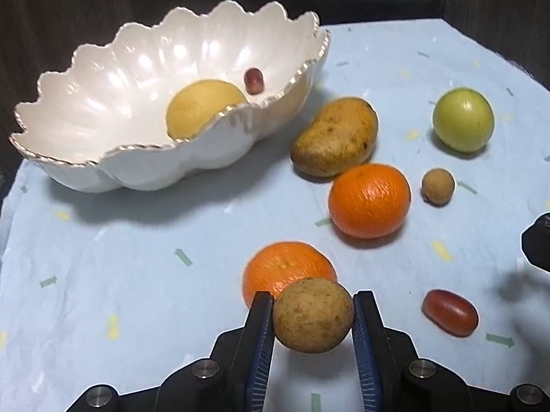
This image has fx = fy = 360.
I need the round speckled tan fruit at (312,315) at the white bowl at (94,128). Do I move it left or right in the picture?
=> left
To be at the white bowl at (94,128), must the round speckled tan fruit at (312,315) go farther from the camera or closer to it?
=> farther
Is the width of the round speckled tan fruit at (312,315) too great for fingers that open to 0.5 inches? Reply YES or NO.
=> YES
